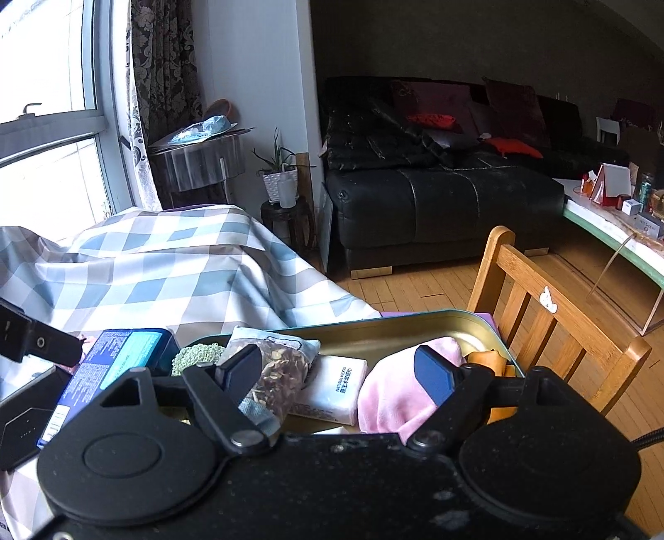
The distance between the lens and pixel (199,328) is 346 mm.
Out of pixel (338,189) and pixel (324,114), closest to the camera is pixel (338,189).
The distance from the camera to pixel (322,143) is 1190 mm.
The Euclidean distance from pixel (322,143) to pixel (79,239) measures 960 mm.
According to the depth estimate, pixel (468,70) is 2019 mm from the camera.
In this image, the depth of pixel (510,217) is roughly 1047 mm.
